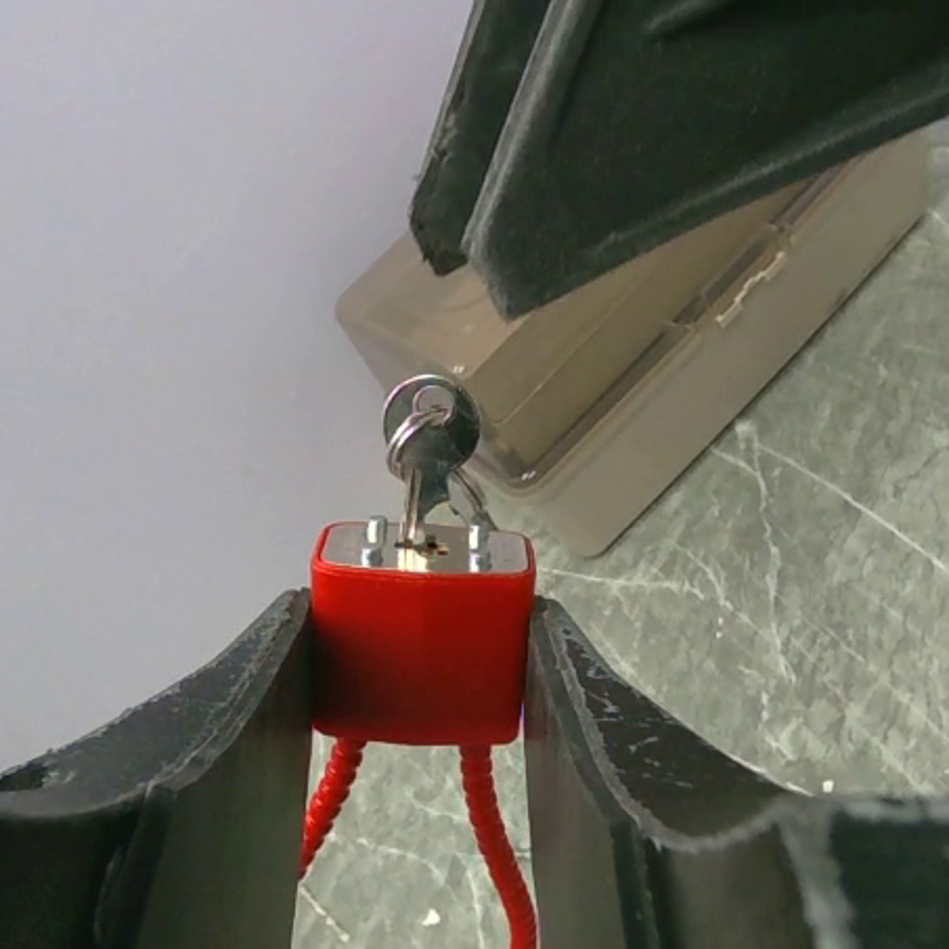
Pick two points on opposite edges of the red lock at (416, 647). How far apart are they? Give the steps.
Actual span: about 3.3 cm
Edge pixels: (409, 742), (426, 529)
Span in the image = sqrt((426 - 409)^2 + (742 - 529)^2) = 214 px
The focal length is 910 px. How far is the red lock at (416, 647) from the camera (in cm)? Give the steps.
Depth = focal length * actual span / span in the image = 910 * 3.3 / 214 = 14.0 cm
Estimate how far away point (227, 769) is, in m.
0.08
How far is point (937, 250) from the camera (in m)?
0.68
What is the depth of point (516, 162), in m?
0.11
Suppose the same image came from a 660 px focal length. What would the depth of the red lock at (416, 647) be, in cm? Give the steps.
Depth = focal length * actual span / span in the image = 660 * 3.3 / 214 = 10.2 cm
